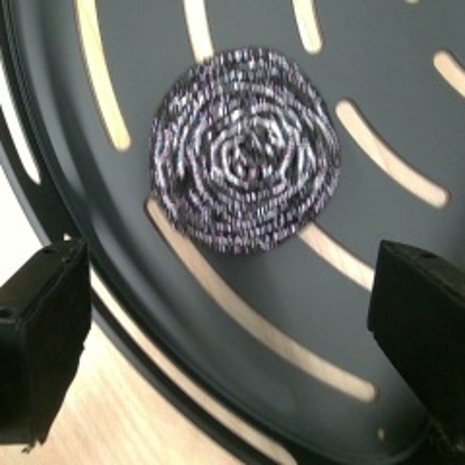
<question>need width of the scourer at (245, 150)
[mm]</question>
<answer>58 mm</answer>
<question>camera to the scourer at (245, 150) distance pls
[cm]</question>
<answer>12.4 cm</answer>
